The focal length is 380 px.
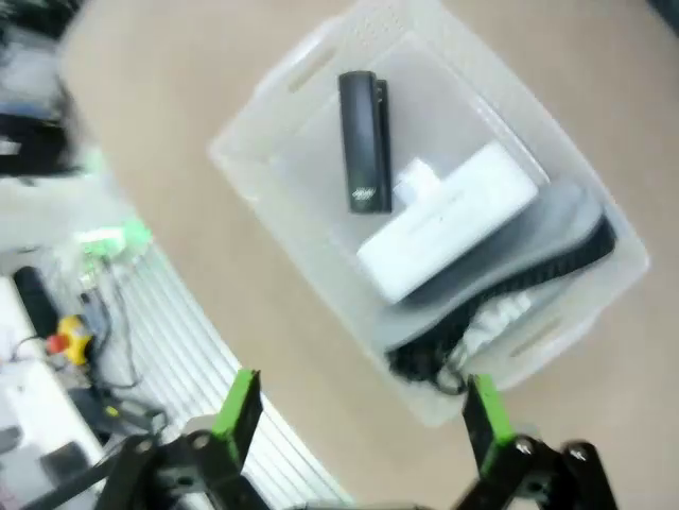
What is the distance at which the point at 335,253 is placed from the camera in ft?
1.134

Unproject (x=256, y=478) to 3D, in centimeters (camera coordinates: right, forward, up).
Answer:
(-14.8, 59.4, -37.8)

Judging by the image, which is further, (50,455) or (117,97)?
(50,455)

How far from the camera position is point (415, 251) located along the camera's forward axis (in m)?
0.263

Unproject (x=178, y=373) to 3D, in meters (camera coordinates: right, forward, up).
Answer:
(-0.285, 0.618, -0.193)

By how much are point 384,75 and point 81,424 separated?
2.697 feet

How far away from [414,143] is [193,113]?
0.814ft

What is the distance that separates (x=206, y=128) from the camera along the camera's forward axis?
38.6 cm

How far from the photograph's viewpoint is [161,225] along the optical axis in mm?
421

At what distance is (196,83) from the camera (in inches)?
15.12

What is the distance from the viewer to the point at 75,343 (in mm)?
650

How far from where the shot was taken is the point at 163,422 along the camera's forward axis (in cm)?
64.6

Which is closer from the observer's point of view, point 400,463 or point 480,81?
point 480,81

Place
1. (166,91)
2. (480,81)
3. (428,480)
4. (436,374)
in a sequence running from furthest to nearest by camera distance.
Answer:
(166,91) > (428,480) > (480,81) > (436,374)

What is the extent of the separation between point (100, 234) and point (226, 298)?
1.131 ft

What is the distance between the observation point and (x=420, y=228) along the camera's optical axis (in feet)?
0.854

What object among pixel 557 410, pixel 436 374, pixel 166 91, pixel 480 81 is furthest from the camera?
pixel 166 91

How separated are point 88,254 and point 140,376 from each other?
0.255 meters

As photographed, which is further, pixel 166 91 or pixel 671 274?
pixel 166 91

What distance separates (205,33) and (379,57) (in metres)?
0.215

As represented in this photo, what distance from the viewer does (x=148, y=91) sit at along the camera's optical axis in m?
0.408

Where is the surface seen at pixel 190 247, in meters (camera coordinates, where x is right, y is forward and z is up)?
(-0.169, 0.410, 0.018)

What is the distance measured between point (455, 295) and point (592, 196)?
0.382ft
